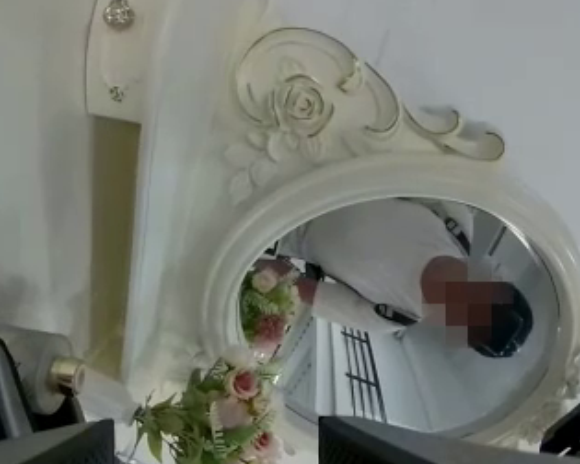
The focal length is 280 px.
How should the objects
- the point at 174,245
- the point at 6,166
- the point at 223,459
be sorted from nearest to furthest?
the point at 6,166 → the point at 223,459 → the point at 174,245

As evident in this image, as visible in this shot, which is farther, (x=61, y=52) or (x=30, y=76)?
(x=61, y=52)

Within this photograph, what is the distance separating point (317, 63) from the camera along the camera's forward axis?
0.929 feet

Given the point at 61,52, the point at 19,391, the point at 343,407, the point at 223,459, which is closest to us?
the point at 19,391

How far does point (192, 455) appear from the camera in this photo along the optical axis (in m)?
0.242

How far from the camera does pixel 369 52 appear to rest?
29.3cm

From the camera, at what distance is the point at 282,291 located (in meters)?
0.502

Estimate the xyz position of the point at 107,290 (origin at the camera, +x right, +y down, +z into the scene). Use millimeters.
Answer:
(-252, 75, 326)

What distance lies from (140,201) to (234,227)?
0.131m

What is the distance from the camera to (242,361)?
0.278 metres

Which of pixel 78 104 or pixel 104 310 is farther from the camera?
pixel 104 310

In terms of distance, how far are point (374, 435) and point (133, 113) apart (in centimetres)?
26.5

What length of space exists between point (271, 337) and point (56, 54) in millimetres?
509

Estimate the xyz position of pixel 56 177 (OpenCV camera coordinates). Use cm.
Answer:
(-20.3, -6.0, 19.5)

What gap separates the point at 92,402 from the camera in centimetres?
23.1

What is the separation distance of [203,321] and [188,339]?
6.0 cm

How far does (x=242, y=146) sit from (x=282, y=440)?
1.633 ft

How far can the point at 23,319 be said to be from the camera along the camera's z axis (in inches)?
7.02

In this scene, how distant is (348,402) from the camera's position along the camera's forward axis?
390.0cm

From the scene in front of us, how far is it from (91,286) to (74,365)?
0.179m

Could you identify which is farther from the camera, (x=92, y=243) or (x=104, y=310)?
(x=104, y=310)

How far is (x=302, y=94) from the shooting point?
28.5 cm

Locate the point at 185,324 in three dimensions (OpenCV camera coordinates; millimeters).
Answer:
(-156, 140, 383)
